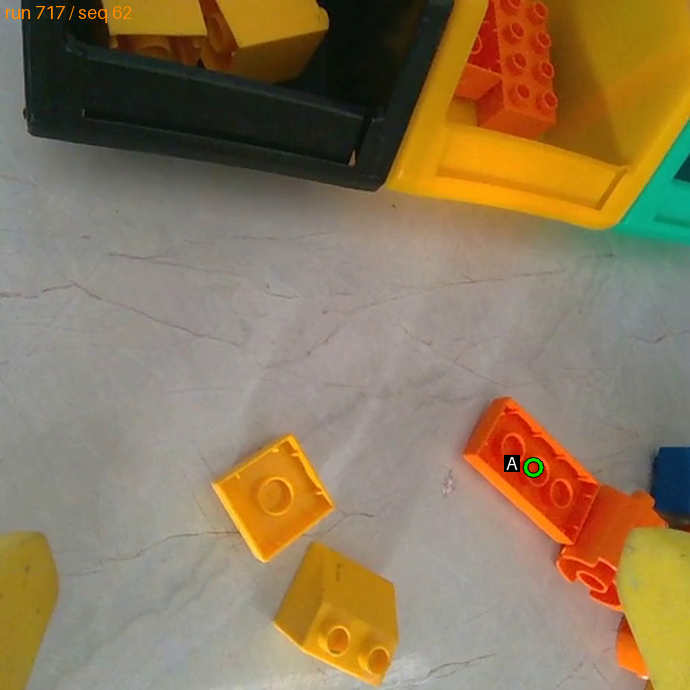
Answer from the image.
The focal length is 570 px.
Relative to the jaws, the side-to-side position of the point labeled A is 3.5 in right.
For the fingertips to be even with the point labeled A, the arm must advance 5.1 in.
